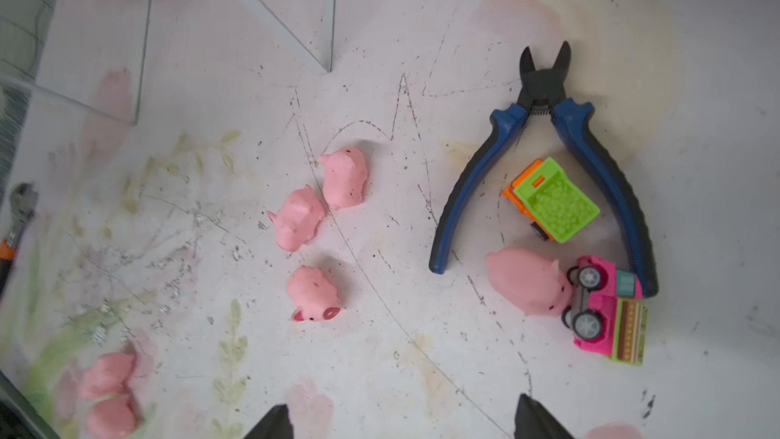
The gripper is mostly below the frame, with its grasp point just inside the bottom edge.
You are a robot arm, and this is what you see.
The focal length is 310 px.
What vertical correction in the tool frame aligns the tool tip with the green-and-orange truck, in centimetres?
up 3.1 centimeters
Are my finger tips less than 6.8 centimeters off from the tipped pink car? Return a boolean.
false
How far is the green-and-orange truck beyond where the jaws currently end, along the gripper axis, in centimetres?
9.5 centimeters
how far sideways is the green-and-orange truck from the tool tip
I need it in centimetres.
right 8.1 centimeters
